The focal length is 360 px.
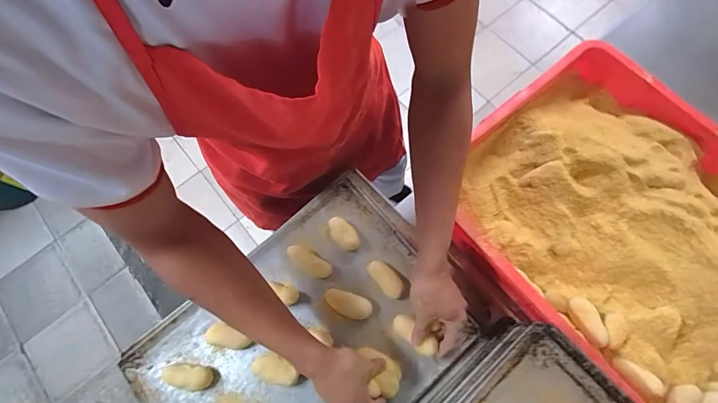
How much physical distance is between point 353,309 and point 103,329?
1.331 metres

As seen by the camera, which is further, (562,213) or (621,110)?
(621,110)

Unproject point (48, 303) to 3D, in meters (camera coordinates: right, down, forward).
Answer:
(-1.237, 0.407, 1.439)

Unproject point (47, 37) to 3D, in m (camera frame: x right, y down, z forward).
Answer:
(-0.168, -0.089, 0.195)

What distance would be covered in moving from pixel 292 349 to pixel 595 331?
1.383ft

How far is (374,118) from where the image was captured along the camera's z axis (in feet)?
2.117

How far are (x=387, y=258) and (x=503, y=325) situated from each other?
0.686ft

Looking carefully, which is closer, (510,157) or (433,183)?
(433,183)

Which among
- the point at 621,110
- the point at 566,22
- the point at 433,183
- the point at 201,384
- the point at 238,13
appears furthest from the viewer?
the point at 566,22

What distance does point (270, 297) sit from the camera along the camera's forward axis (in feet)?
1.463

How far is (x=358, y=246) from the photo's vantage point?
59.7cm

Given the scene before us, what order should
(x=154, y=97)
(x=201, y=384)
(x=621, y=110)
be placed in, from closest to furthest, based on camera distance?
(x=154, y=97) < (x=201, y=384) < (x=621, y=110)

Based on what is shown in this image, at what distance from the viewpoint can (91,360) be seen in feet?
4.452

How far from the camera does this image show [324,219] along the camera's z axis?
0.615 meters

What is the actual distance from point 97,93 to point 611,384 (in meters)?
0.573

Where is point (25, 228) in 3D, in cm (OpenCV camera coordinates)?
(-136.8, 11.2, 148.0)

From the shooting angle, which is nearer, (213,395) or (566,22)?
(213,395)

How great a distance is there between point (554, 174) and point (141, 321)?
59.58 inches

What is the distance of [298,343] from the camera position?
1.420ft

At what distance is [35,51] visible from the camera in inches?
7.70

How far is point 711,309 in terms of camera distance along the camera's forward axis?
0.492 meters

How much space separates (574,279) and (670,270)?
11.9 cm

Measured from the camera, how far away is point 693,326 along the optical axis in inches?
19.66
